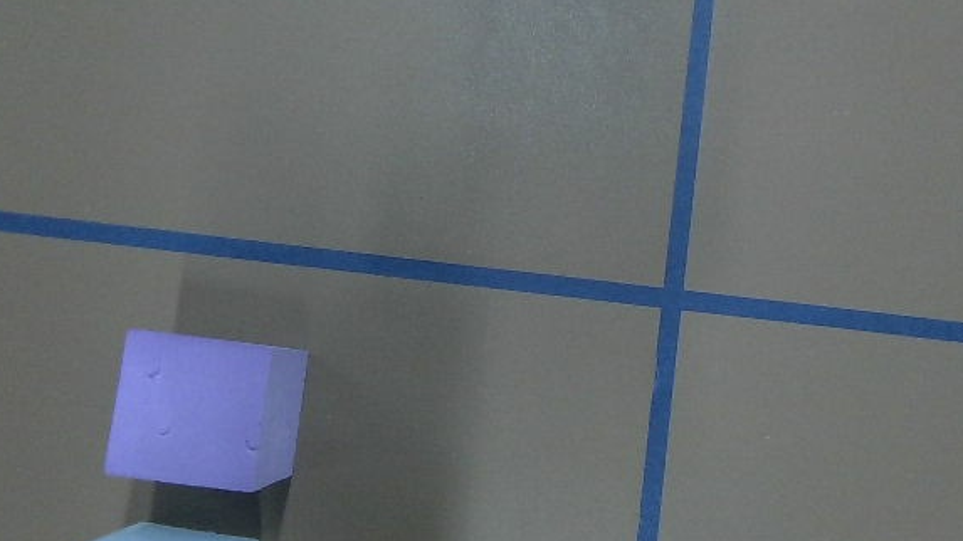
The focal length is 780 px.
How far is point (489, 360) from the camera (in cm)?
37.9
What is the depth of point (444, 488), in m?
0.374
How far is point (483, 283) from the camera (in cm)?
38.2
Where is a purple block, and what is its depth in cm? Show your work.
Position in the image: (205, 409)
Opposite edges: (117, 401), (298, 424)
Size in the image = sqrt((298 - 117)^2 + (424 - 401)^2) = 182 px
Actual size: about 7.8 cm
Distance from the camera = focal length * actual size / size in the image = 780 * 7.8 / 182 = 33.4 cm
